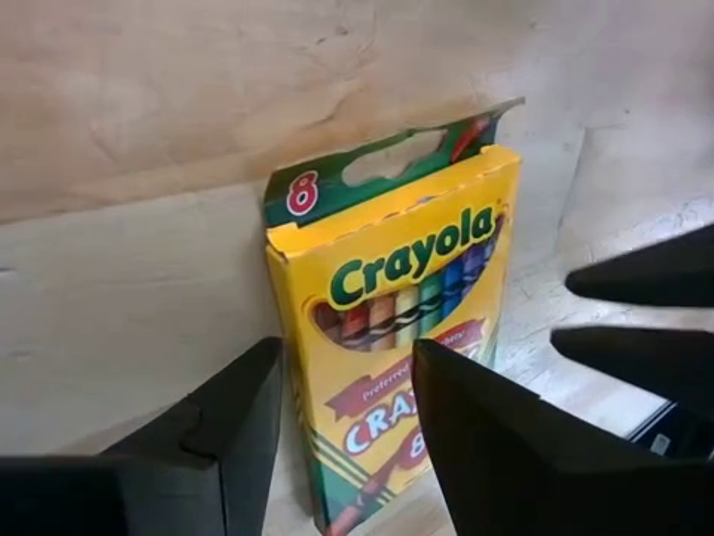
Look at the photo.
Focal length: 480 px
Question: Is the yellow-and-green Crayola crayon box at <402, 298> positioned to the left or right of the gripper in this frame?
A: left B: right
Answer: B

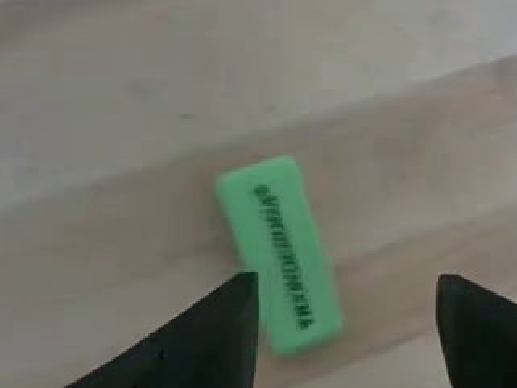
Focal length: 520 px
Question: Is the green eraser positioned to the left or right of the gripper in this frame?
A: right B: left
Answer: B

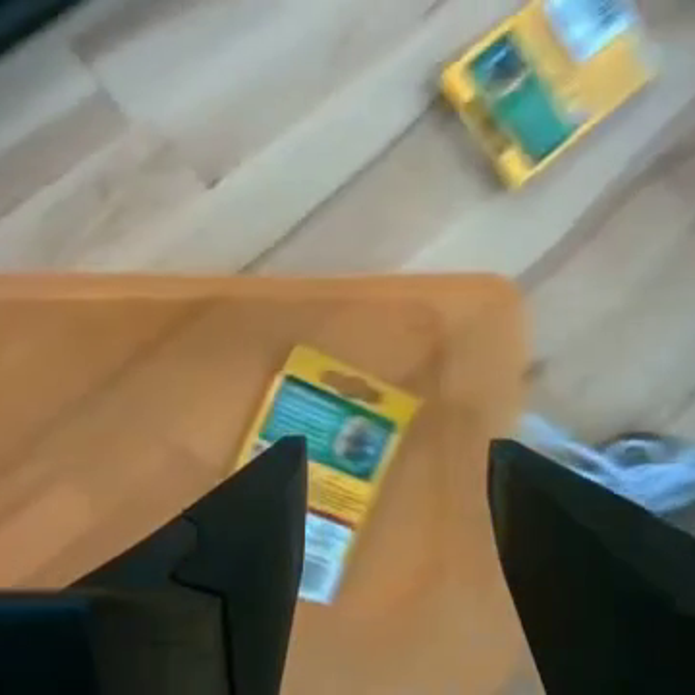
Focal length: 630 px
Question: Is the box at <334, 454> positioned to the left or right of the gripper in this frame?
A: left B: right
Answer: A

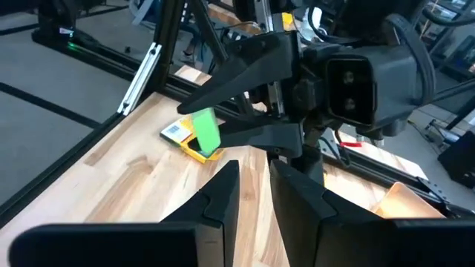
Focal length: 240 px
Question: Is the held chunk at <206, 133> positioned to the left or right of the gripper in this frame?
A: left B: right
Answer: A

